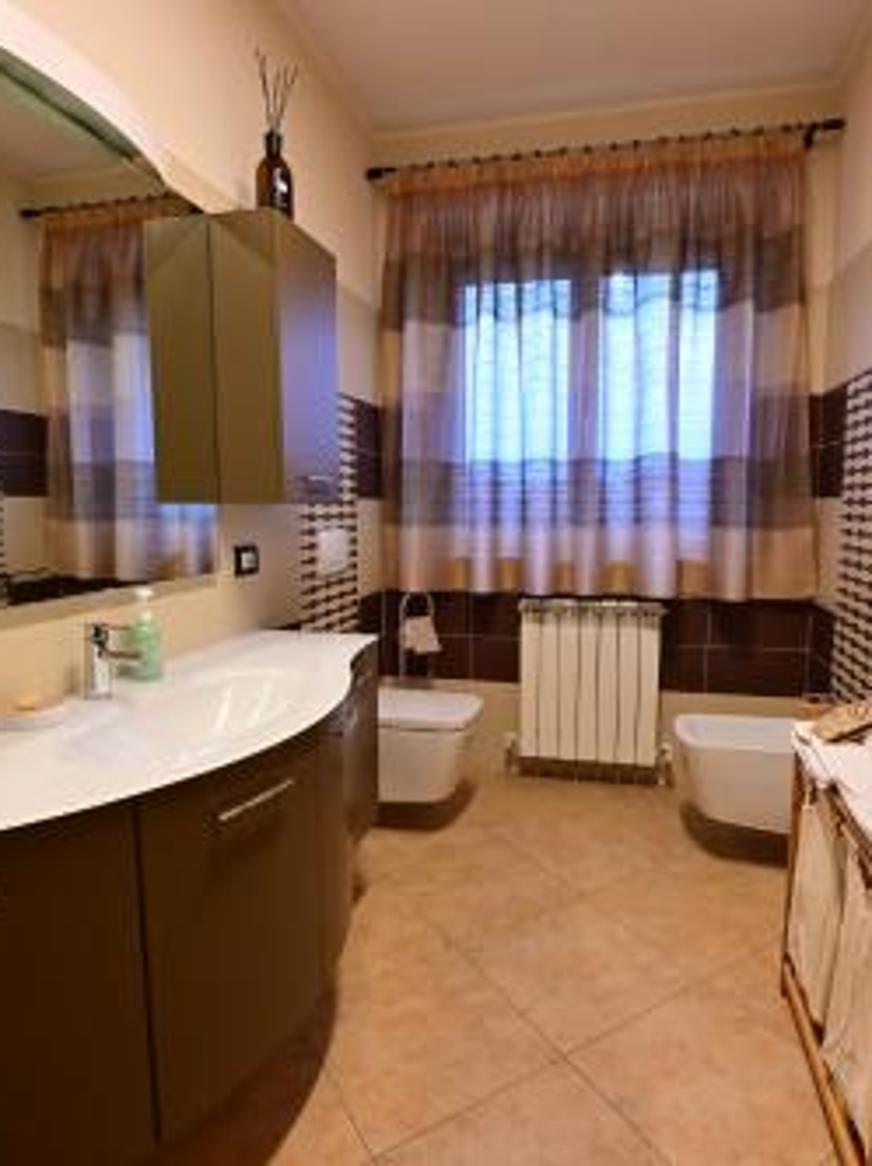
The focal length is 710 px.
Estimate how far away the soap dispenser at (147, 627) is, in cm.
162.3
